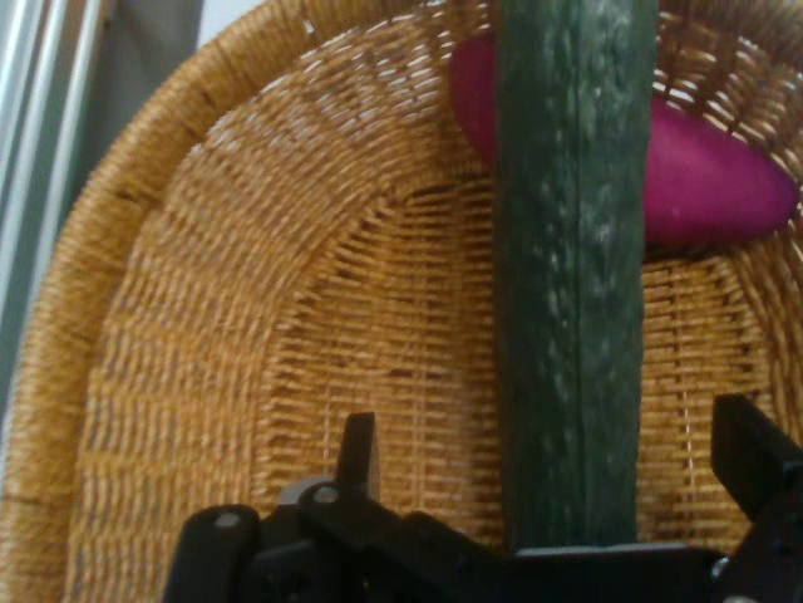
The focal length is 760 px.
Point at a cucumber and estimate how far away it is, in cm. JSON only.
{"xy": [575, 59], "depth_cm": 17.3}
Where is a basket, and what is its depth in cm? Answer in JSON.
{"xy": [269, 273], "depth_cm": 26.9}
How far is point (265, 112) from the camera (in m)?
0.248
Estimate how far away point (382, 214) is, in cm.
27.3
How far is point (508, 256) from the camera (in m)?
0.189
